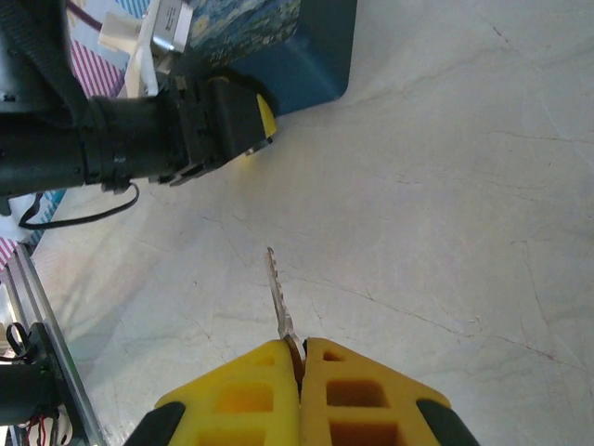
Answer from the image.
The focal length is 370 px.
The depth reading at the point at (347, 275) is 0.249 meters.
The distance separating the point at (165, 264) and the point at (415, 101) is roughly 0.276 meters.
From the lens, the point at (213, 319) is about 0.309 meters away.
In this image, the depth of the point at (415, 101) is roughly 0.258 meters.
